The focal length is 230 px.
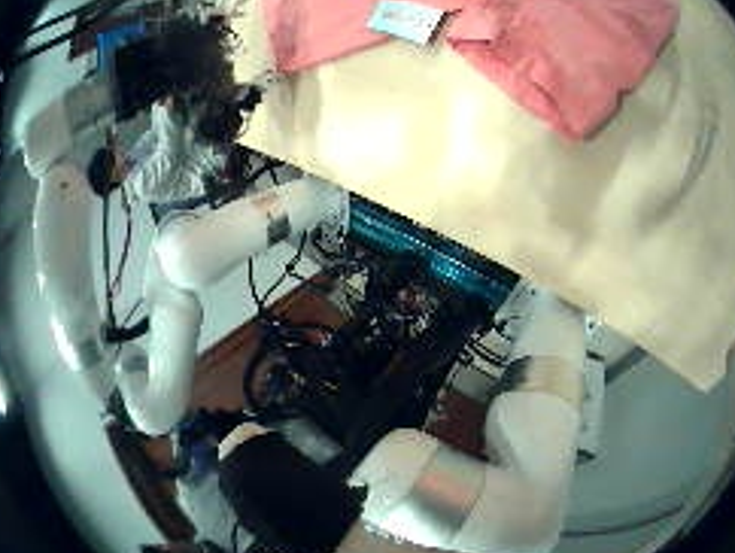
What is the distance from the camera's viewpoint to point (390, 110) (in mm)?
230

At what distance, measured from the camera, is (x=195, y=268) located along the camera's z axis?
0.269m

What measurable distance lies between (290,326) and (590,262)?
35.3 centimetres

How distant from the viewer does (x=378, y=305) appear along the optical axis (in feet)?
1.129

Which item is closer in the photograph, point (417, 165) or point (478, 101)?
point (478, 101)

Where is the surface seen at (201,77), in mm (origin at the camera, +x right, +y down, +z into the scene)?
(-206, -227, 171)

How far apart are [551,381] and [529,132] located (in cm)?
23.3

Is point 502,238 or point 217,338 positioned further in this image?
point 217,338

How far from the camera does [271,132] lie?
398 mm

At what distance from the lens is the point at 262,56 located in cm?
28.8

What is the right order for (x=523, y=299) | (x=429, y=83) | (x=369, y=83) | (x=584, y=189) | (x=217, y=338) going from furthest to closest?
1. (x=217, y=338)
2. (x=523, y=299)
3. (x=369, y=83)
4. (x=429, y=83)
5. (x=584, y=189)

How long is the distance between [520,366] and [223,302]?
1.896 meters

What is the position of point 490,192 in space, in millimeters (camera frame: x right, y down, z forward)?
(132, -87, 214)

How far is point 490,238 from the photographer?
0.244 m

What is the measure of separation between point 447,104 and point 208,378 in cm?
178.9

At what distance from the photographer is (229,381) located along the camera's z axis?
130.9 centimetres

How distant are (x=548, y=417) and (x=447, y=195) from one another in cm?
24.9

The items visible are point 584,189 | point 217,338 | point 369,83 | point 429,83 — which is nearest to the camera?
point 584,189

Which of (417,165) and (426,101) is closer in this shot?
(426,101)

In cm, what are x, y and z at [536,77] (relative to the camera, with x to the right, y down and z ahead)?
(14.0, -16.1, 11.4)

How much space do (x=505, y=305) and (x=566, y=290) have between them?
111 millimetres

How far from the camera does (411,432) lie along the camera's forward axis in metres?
0.166

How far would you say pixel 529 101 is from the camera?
129mm
